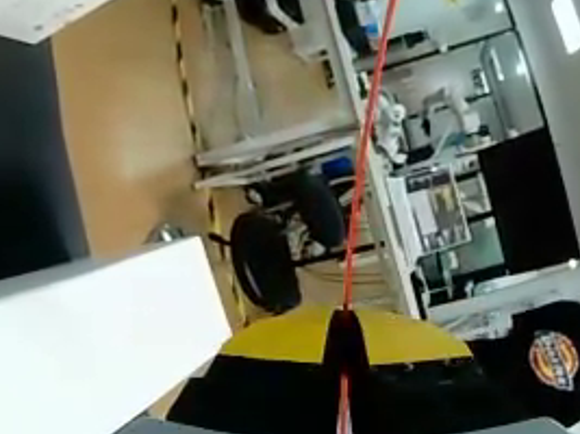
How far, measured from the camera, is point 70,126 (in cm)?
127.1

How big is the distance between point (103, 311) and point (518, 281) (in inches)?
200.16

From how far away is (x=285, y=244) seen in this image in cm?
173.2

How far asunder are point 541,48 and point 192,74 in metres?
4.464

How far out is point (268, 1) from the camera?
2.699 m

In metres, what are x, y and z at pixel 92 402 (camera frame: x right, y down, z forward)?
(-0.073, 0.071, 0.149)

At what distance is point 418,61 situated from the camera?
5250 millimetres

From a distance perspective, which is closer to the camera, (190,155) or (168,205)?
(168,205)

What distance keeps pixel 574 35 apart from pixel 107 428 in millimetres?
4790

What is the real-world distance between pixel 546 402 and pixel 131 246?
1488 mm

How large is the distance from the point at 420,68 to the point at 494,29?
1.055 metres

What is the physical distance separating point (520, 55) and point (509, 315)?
3095mm

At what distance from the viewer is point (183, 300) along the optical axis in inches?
8.57

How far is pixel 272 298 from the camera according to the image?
1.495 metres

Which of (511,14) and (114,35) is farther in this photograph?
(511,14)

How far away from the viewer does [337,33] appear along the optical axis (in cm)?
160.2

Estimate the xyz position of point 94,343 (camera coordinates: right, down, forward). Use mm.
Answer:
(-74, 51, 159)

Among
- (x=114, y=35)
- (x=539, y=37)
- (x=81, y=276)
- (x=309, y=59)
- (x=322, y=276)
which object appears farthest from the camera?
(x=539, y=37)

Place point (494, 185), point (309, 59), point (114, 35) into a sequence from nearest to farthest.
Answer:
point (114, 35) → point (494, 185) → point (309, 59)

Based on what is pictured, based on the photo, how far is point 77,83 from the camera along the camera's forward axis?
1.317 meters

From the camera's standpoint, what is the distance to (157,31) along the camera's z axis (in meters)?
1.812

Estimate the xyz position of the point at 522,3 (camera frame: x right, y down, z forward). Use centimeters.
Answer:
(277.4, -246.6, 451.7)
